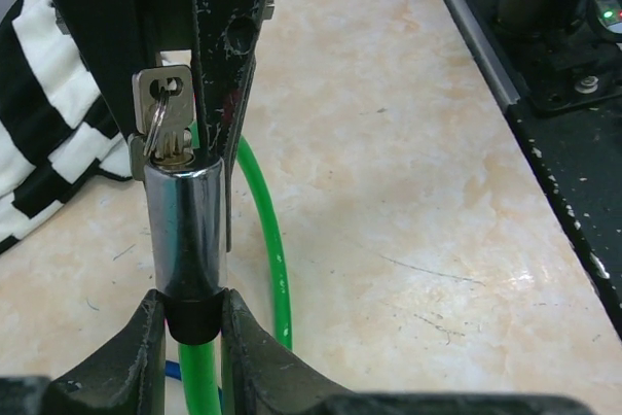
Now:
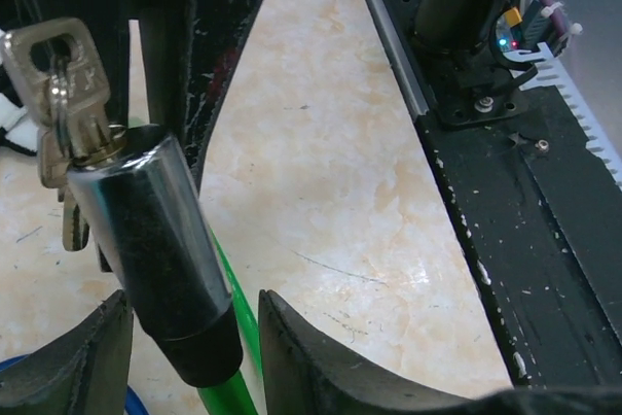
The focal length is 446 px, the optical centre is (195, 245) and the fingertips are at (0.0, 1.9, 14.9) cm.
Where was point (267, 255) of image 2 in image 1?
[351, 260]
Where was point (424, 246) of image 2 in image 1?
[524, 241]
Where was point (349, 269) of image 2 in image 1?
[439, 269]
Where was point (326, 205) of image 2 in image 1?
[410, 206]
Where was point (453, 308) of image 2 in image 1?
[564, 305]
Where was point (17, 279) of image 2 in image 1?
[116, 293]
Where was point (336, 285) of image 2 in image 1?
[426, 286]
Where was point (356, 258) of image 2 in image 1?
[446, 258]
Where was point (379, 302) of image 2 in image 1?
[476, 301]
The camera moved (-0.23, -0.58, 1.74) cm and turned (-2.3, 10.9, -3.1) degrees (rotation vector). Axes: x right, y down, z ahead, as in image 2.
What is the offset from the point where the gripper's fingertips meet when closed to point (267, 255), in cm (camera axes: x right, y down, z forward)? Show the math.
Same point in image 1: (351, 260)
Lens distortion: small
Without the rotation = (351, 260) rotated by (2.3, -10.9, 3.1) degrees = (260, 248)
Shift in x = 260 - 267 = -7 px, too small to triangulate
Depth by eye ≈ 33.8 cm
Right of the camera = (x - centre x) * depth / focal length = (267 - 195) * 33.8 / 446 = 5.5 cm
Down from the camera = (y - centre y) * depth / focal length = (255 - 245) * 33.8 / 446 = 0.8 cm
From the fingertips = (right, down, depth) - fingertips = (5.5, 0.8, 33.8) - (0.0, 1.9, 14.9) = (5.5, -1.1, 18.9) cm
If I closed now, would that point be between the fingertips? no
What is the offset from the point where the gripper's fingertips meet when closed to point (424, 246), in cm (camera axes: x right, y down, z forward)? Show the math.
Same point in image 1: (524, 241)
Lens distortion: small, but there's too little parallax to triangulate reliably
Depth by eye ≈ 32.8 cm
Right of the camera ≈ 17.0 cm
Down from the camera ≈ 0.1 cm
From the fingertips = (right, down, depth) - fingertips = (17.0, 0.1, 32.8) - (0.0, 1.9, 14.9) = (17.0, -1.8, 17.9) cm
If I closed now, would that point be between the fingertips? no
